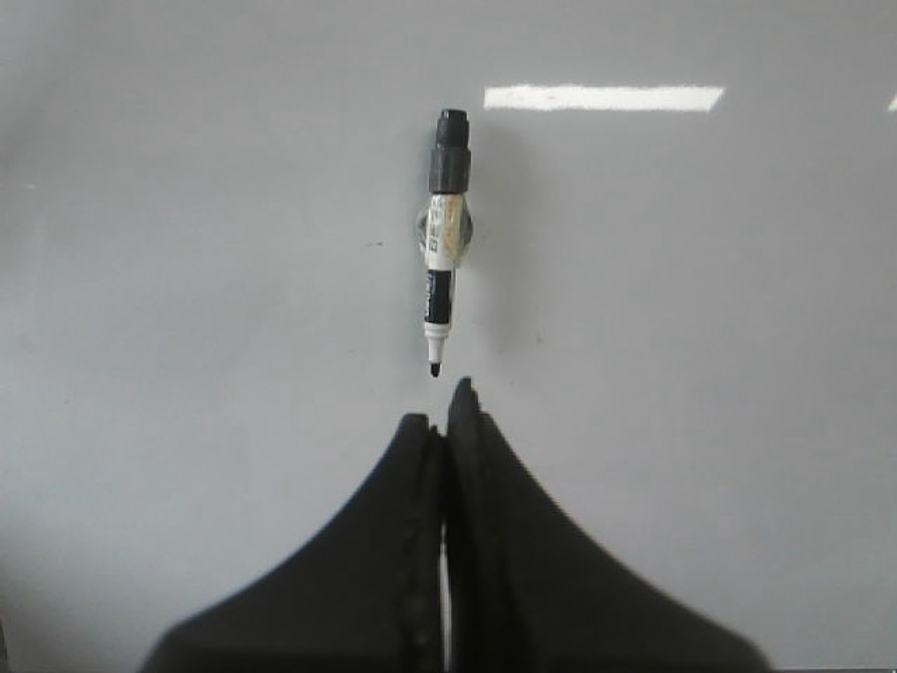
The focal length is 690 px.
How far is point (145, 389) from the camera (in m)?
0.385
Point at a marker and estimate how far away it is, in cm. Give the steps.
Position in the image: (446, 230)
Edge pixels: (445, 110), (445, 338)
Size in the image = 338 − 110 = 228 px
Real size ≈ 11.4 cm
Depth = focal length × real size / size in the image = 690 × 11.4 / 228 = 34.5 cm
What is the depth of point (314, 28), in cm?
34.4
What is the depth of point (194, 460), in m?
0.396
